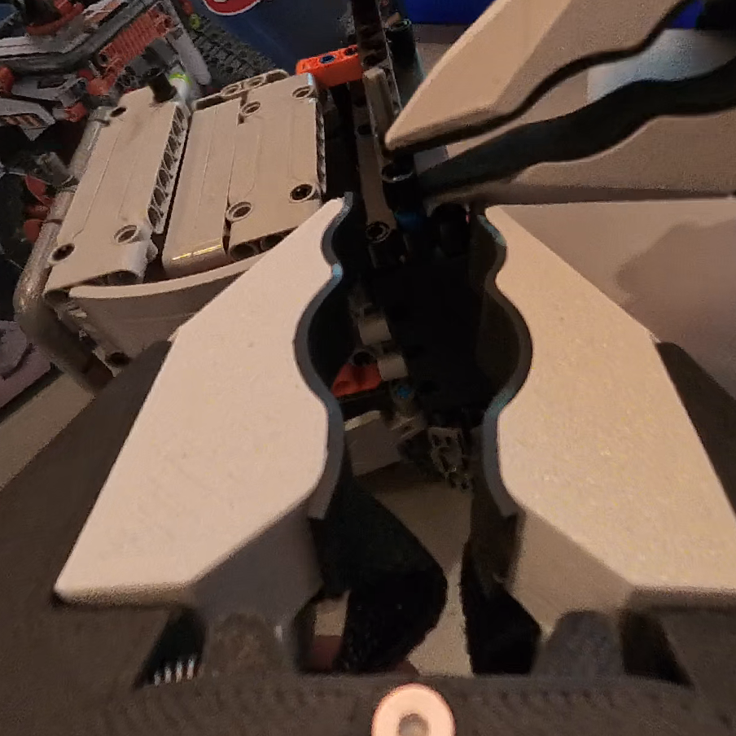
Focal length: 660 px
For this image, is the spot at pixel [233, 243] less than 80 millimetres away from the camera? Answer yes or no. no
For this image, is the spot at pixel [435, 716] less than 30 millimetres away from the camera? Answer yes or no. no
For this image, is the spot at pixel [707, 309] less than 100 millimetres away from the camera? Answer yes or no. no
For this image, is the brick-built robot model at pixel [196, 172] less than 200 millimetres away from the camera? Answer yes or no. yes
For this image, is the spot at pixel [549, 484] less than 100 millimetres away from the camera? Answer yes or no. yes
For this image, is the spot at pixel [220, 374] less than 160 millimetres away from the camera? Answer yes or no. yes
